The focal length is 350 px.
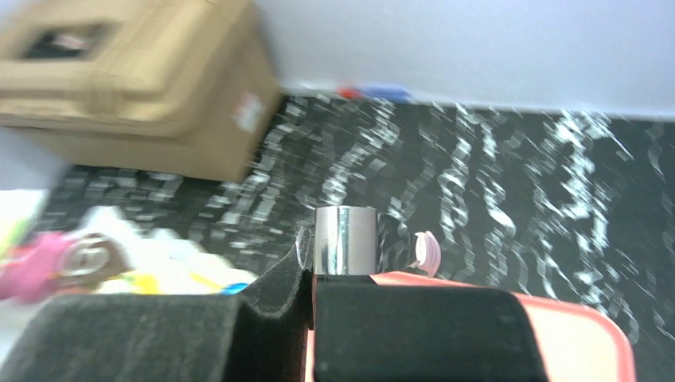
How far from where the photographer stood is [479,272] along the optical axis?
38.8cm

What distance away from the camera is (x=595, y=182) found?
0.407 m

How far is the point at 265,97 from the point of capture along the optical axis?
1.877ft

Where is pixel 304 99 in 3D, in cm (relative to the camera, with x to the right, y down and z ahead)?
(-5.9, -16.6, 60.6)

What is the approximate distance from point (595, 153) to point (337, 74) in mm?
388

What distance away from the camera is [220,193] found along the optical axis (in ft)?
1.780

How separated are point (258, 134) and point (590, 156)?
47.0 centimetres

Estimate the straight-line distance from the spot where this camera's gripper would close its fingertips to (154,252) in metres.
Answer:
0.263

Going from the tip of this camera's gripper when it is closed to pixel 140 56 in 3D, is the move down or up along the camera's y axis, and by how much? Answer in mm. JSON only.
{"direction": "up", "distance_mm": 175}

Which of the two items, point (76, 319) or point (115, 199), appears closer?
point (76, 319)

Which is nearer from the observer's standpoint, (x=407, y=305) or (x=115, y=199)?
(x=407, y=305)

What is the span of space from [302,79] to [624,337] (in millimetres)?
558

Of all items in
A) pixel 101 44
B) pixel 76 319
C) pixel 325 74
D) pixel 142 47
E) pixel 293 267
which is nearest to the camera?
pixel 76 319

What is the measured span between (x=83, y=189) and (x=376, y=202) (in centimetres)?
54.7

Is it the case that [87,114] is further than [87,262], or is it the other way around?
[87,114]

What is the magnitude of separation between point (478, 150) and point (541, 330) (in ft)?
0.765

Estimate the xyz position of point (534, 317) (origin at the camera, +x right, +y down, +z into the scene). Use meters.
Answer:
(0.200, 0.126, 0.348)

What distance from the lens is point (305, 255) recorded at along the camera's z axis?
10.8cm

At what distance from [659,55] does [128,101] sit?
0.599 meters

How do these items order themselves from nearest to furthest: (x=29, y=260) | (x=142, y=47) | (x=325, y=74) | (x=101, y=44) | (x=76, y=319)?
(x=76, y=319)
(x=29, y=260)
(x=142, y=47)
(x=101, y=44)
(x=325, y=74)

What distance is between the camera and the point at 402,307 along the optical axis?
0.033 meters

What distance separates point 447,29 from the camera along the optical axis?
1.471ft

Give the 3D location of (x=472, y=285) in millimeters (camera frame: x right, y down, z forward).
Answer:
(150, 101, 384)

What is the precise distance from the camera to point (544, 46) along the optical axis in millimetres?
421

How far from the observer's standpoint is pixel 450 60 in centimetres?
48.2

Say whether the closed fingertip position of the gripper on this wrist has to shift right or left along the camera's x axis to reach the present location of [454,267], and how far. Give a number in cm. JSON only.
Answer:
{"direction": "right", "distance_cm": 14.2}

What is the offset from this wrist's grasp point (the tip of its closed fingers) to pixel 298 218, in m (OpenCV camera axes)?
(-0.048, 0.016, 0.335)
